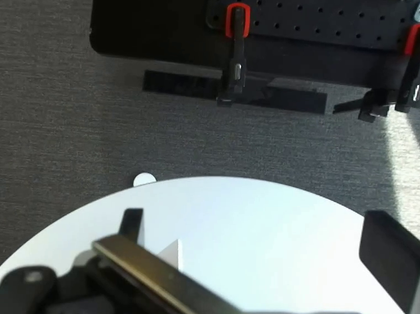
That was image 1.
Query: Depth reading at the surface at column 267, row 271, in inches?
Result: 27 in
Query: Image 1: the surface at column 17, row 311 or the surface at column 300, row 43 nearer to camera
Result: the surface at column 17, row 311
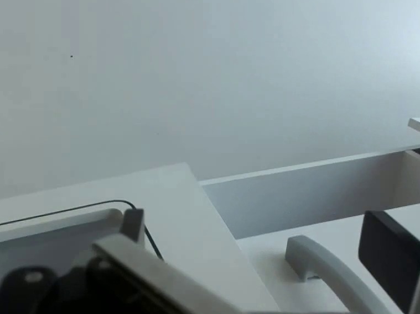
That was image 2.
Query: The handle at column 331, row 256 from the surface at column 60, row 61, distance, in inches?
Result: 12 in
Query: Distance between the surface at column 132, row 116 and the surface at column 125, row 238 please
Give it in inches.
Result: 12 in
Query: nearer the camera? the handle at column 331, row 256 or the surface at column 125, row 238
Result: the surface at column 125, row 238
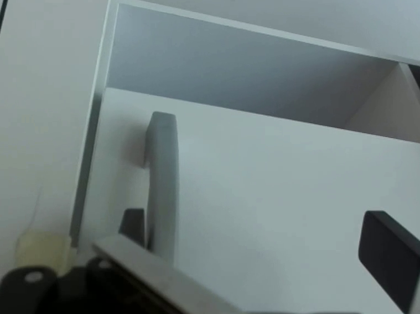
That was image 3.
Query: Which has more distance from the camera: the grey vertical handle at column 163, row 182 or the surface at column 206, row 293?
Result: the grey vertical handle at column 163, row 182
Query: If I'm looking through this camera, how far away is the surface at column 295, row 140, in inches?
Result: 10 in
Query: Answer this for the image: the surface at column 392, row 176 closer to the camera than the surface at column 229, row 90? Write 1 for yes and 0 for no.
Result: 1
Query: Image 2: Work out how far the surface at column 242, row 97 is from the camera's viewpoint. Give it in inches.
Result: 18 in
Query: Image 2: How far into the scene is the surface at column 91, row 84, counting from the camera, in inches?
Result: 16 in
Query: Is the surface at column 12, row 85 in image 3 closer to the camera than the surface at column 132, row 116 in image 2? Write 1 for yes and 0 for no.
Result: 1
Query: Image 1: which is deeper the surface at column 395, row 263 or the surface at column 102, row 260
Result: the surface at column 395, row 263
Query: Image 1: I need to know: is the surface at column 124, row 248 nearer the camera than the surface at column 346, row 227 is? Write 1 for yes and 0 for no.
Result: 1
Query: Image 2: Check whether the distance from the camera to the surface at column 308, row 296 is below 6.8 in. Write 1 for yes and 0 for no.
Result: 0
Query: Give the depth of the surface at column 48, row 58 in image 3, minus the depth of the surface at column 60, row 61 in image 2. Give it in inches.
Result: -6 in
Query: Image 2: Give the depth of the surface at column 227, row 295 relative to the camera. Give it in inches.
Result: 10 in
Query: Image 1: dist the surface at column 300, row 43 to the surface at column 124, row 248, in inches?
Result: 18 in
